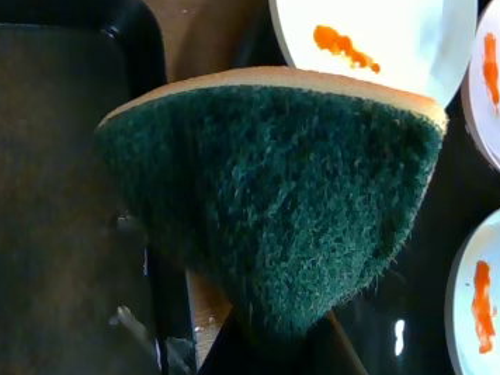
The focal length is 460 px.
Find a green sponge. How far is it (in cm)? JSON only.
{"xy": [271, 197], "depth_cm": 7.0}
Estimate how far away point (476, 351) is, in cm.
33.3
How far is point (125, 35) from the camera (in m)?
0.234
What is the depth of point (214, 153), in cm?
7.0
